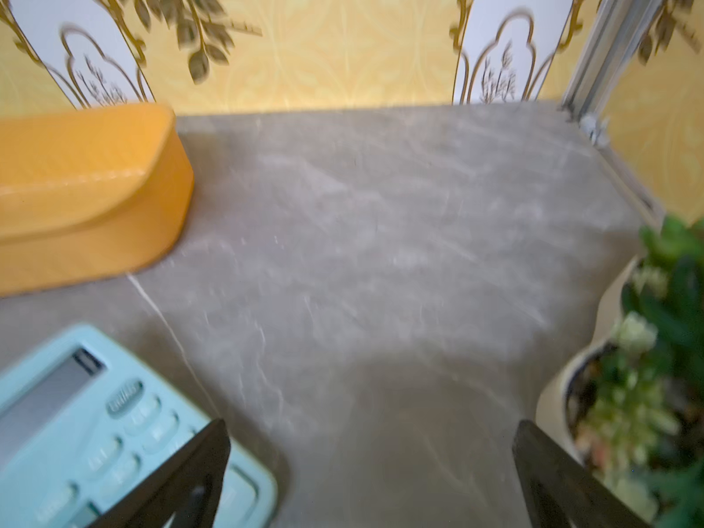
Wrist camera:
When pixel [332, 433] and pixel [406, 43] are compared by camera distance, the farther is pixel [406, 43].
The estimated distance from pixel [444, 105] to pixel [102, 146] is 40.5 centimeters.
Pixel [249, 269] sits 24.7 centimeters from the camera.
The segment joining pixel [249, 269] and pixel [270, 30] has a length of 31.2 centimeters.
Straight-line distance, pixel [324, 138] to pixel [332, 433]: 30.6 centimeters.
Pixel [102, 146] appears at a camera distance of 31.8 centimeters.
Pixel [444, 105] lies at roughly 40.4 centimeters from the camera.
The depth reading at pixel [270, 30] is 38.2 centimeters.
